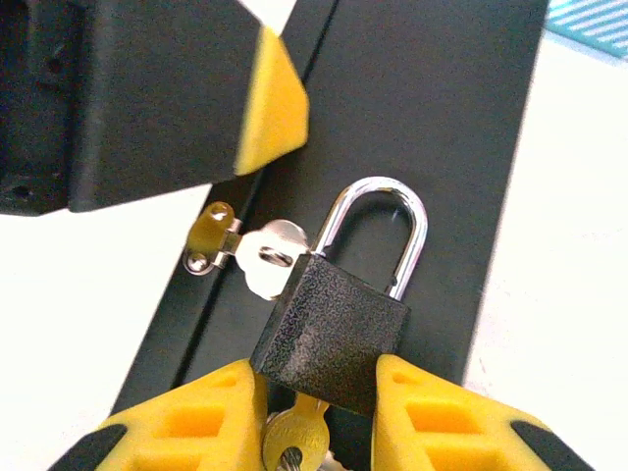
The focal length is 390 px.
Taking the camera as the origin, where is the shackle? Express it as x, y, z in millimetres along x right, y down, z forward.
(17, -15, 107)

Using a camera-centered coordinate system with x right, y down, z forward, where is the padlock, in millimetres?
(5, 21, 88)

